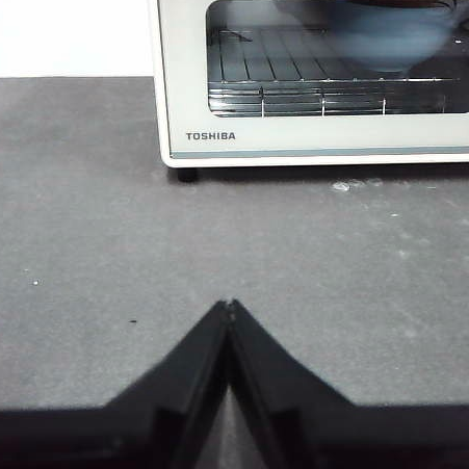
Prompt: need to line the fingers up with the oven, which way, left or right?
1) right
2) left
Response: 1)

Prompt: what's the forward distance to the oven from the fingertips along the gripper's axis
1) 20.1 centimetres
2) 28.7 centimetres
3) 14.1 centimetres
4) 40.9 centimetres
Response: 2)

